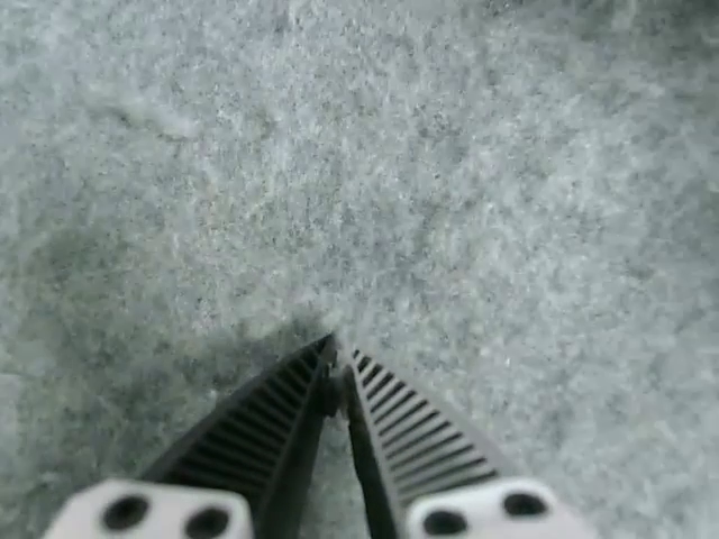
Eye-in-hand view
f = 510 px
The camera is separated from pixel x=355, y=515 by 5.2 in.
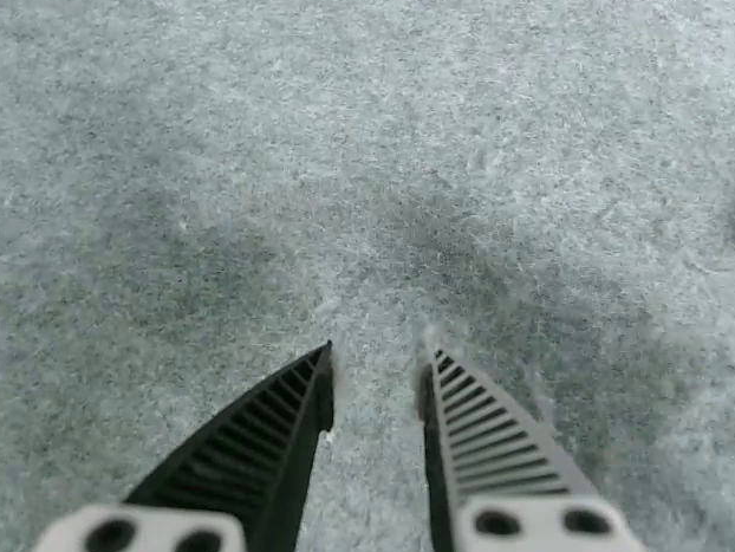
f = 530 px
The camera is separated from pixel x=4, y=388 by 8.9 in.
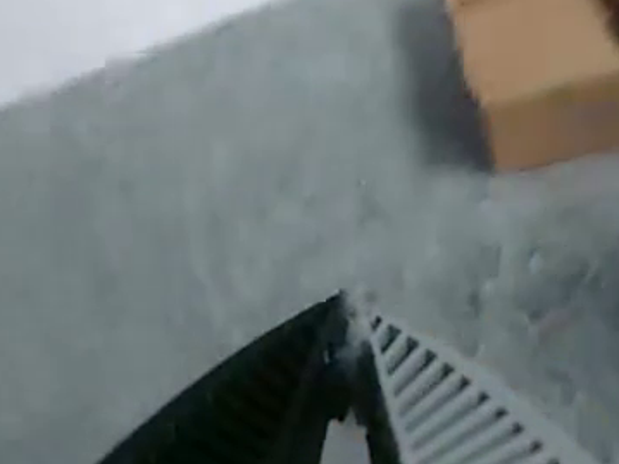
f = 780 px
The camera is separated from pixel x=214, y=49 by 20.8 in.
